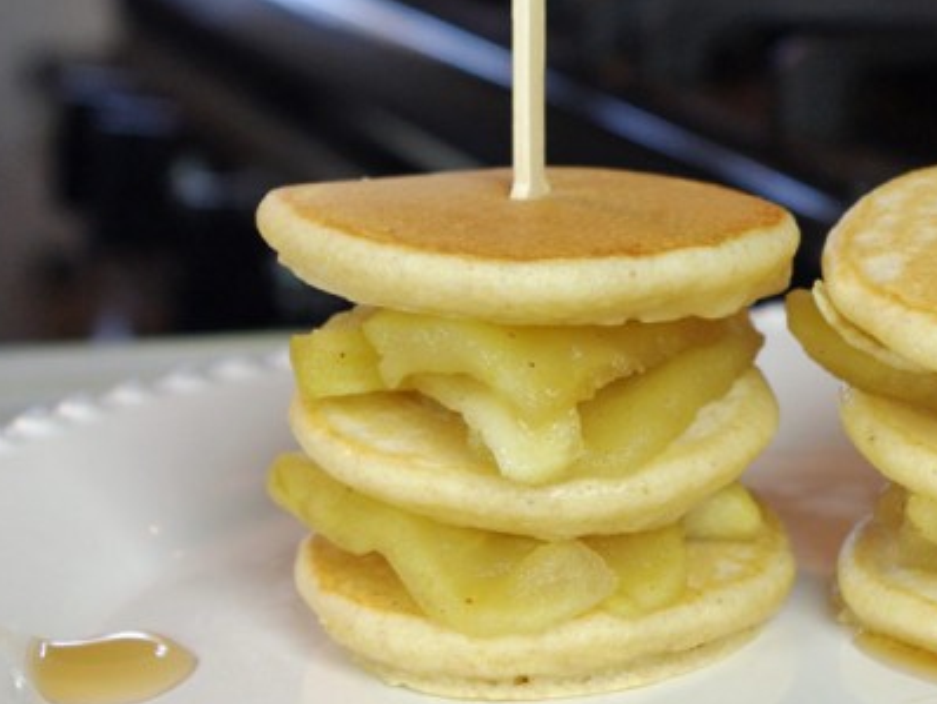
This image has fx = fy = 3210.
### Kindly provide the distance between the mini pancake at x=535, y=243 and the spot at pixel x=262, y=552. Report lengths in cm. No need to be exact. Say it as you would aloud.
Seven centimetres.

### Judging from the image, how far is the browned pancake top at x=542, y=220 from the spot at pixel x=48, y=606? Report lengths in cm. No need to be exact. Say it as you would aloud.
Seven centimetres.

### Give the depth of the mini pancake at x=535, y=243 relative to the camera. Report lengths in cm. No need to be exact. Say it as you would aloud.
Thirty-five centimetres.

